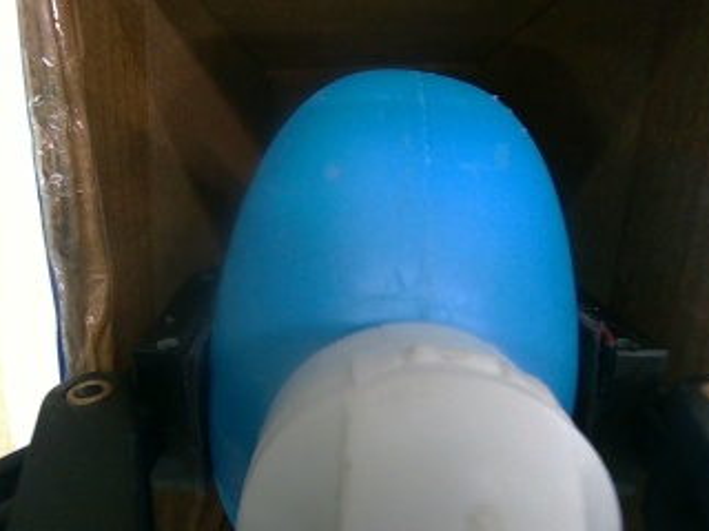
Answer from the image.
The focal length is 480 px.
**From the camera, how far is the blue bottle at (393, 233) (cm)? Roughly is fine. Don't use digits.**
Seven centimetres

**From the camera, how far is pixel (360, 182) (cm)? Roughly is fine. Don't use digits.**
Seven centimetres

**From the camera, how far is pixel (701, 277) (cm)? Roughly is fine. Don't use digits.**
Eight centimetres

**From the camera, how far is pixel (242, 383) (cm)? Roughly is fine. Don't use digits.**
Seven centimetres

**From the camera, how far is pixel (632, 60) (cm)? Roughly is fine. Don't use digits.**
Ten centimetres

